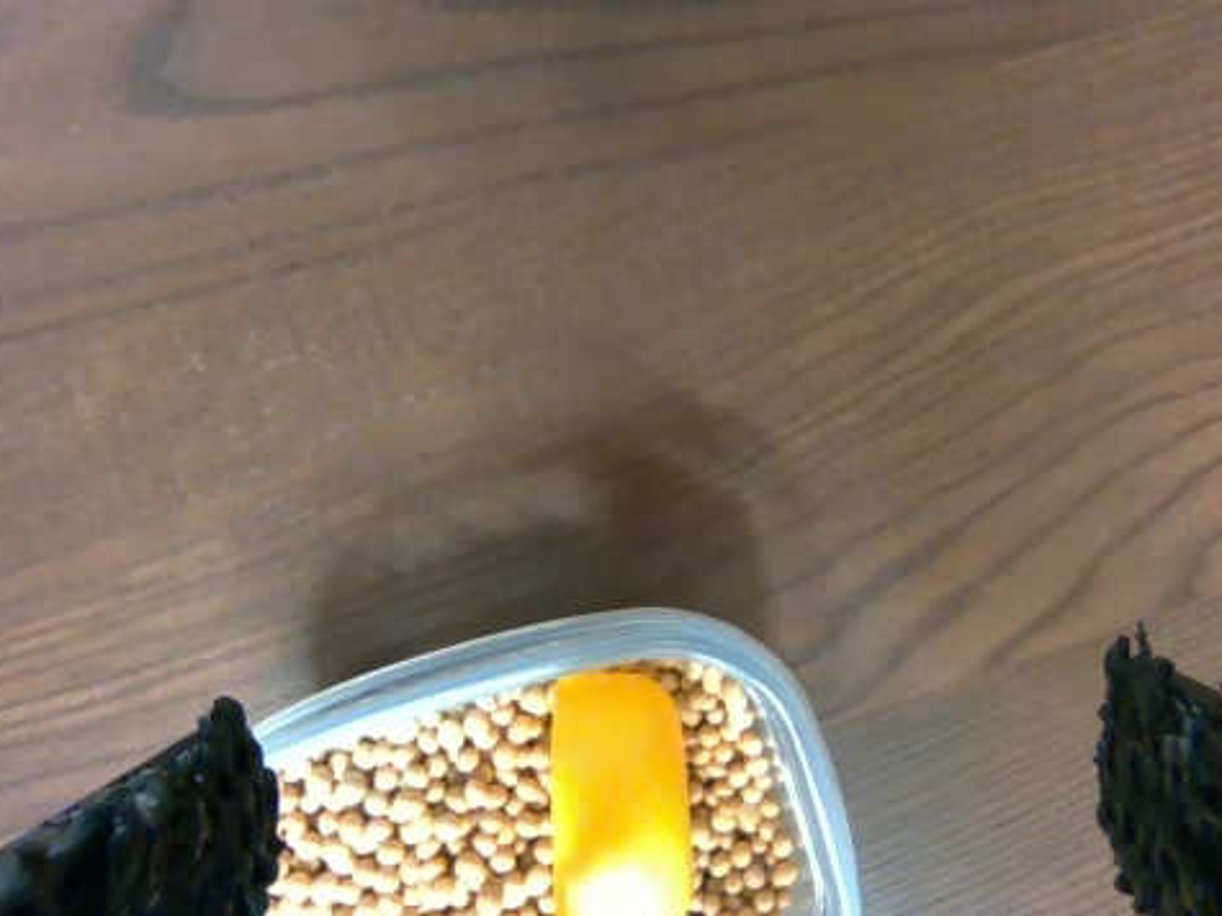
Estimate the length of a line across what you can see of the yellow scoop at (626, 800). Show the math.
True size ~ 3.1 cm
Edges: (551, 800), (688, 800)
Apparent size = 688 - 551 = 137 px
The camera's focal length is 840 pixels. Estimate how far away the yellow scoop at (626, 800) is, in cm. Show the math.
Depth = focal length * true size / apparent size = 840 * 3.1 / 137 = 19.0 cm
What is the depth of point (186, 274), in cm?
25.5
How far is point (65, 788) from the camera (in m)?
0.26
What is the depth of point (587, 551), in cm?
27.0
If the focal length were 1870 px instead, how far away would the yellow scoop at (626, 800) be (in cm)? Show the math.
Depth = focal length * true size / apparent size = 1870 * 3.1 / 137 = 42.3 cm
